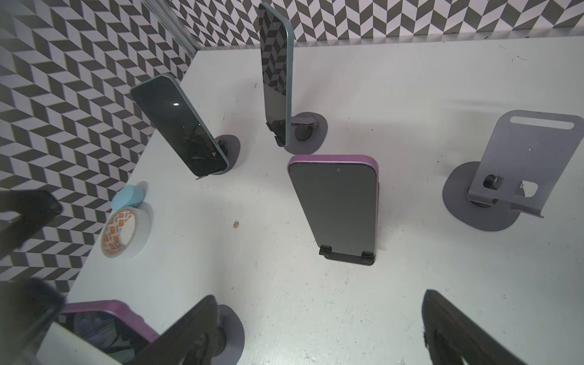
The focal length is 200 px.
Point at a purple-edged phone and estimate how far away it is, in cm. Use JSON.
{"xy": [335, 183], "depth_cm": 16.2}
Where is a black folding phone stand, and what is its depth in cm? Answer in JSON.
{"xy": [502, 186], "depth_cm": 20.2}
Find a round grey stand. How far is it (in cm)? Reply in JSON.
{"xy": [493, 218], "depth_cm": 24.8}
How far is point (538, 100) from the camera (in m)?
0.280
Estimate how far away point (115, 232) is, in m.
0.403
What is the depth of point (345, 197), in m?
0.173
